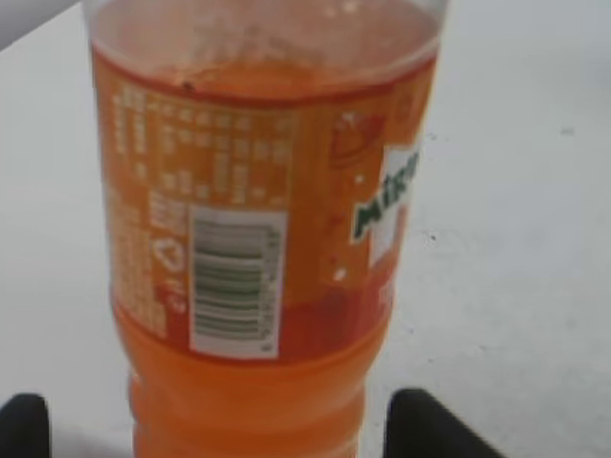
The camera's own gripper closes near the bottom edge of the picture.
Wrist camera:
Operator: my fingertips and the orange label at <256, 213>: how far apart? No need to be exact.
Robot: roughly 4 centimeters
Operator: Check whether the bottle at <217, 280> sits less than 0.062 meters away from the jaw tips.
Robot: yes
